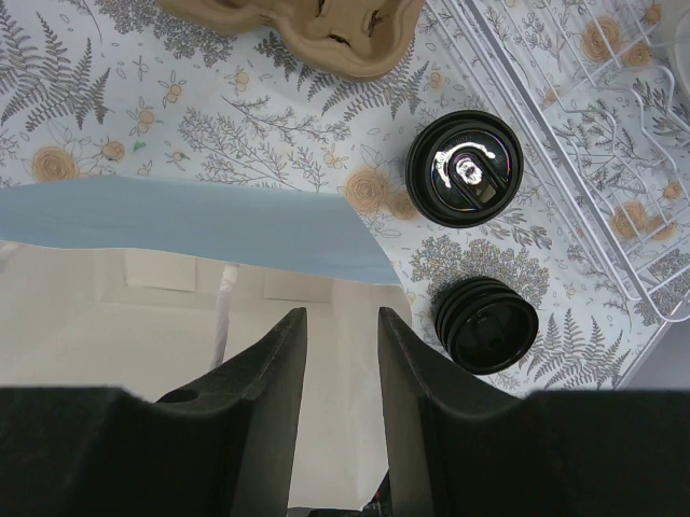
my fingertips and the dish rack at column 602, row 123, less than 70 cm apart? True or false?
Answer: true
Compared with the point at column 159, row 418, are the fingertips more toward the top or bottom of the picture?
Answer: top
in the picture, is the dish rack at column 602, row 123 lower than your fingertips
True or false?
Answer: false
